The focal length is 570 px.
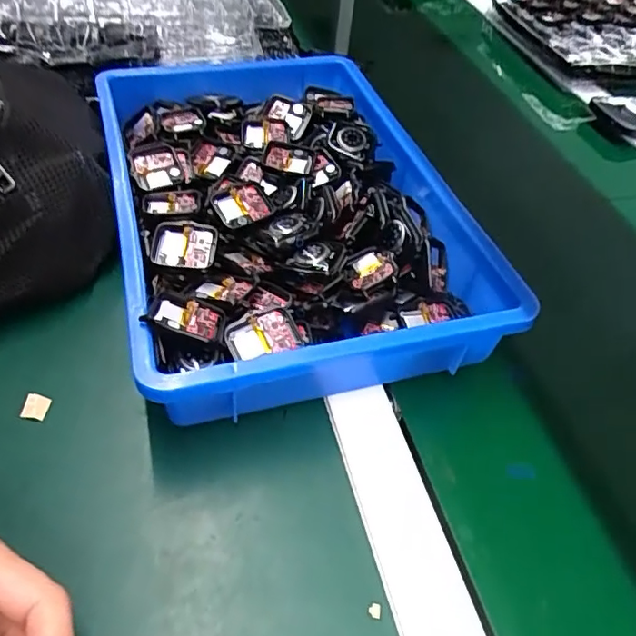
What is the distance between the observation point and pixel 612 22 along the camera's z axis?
0.83 m

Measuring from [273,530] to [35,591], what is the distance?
4.86 inches

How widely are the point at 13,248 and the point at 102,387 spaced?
113mm

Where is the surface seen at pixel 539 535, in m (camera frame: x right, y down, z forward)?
(0.129, 0.127, 0.329)

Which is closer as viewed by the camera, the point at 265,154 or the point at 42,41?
the point at 265,154

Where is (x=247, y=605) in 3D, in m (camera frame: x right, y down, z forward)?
(-0.036, 0.146, 0.288)

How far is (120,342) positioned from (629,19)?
0.89 meters

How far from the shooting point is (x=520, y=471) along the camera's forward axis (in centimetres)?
35.5

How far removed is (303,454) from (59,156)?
0.869 ft

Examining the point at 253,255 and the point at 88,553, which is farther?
the point at 253,255

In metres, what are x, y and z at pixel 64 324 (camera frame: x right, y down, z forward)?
(-0.177, 0.005, 0.394)

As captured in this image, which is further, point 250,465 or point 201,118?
point 201,118

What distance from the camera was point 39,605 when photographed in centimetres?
22.9

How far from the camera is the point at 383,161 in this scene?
1.663ft

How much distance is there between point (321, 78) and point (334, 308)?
31.3 cm

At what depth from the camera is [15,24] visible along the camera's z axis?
1.691 feet

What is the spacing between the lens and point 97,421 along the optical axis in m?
0.35

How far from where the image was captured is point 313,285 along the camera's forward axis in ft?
1.29

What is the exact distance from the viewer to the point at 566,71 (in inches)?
30.37

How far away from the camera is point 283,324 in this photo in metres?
0.35

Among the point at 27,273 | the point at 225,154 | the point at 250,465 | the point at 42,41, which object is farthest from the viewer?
the point at 42,41

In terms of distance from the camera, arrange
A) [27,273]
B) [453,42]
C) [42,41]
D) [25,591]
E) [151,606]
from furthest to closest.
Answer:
[453,42] > [42,41] > [27,273] > [151,606] > [25,591]

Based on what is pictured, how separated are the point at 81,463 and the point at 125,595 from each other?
84 millimetres
